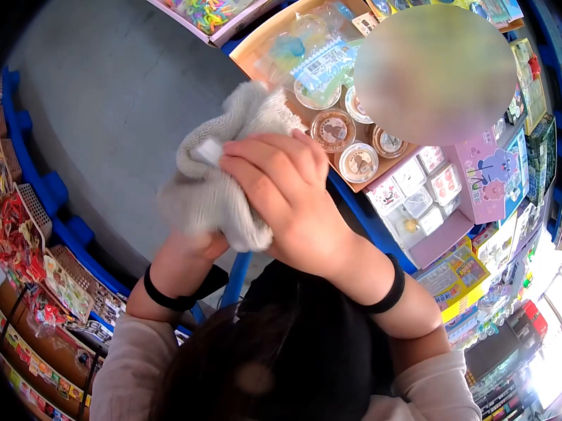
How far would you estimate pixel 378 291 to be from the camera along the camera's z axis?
0.627ft

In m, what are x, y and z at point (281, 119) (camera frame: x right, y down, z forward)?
(0.000, -0.082, 0.182)

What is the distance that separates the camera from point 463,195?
317 mm

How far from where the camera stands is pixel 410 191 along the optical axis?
1.087 ft

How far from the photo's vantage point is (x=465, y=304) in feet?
1.26

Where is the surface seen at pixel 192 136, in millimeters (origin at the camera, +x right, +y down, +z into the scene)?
(-84, -70, 182)

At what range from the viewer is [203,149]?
16.2 cm

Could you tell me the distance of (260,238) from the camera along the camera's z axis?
0.14 m

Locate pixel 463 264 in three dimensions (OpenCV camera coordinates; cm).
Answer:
(49.6, 14.4, 41.6)

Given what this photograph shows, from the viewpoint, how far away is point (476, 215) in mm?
316

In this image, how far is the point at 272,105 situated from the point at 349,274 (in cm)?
16.5

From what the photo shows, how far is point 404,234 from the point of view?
16.37 inches

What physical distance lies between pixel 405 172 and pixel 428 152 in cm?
5.9

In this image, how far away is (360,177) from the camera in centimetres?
30.5
